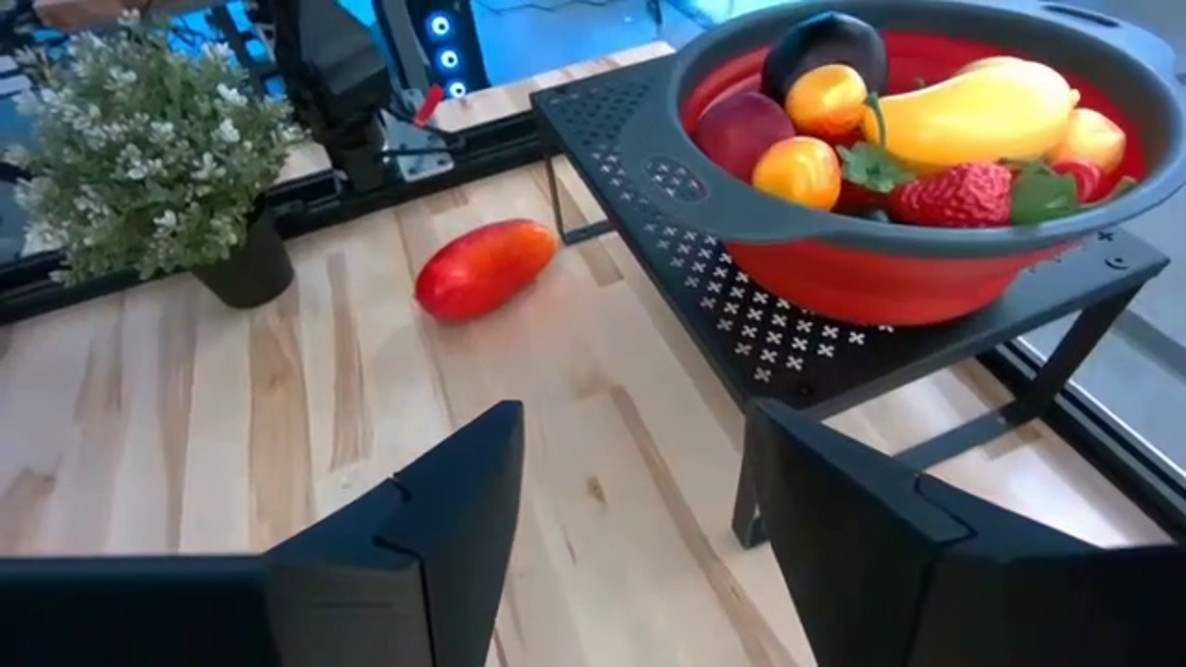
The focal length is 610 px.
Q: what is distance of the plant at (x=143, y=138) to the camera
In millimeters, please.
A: 376 mm.
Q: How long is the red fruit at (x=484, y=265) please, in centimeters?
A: 12.0 cm.
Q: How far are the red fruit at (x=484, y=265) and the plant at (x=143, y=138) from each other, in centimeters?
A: 23.0 cm.
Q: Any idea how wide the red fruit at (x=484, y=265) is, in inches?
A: 2.4 in.
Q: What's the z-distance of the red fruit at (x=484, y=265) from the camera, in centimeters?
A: 46.2 cm.
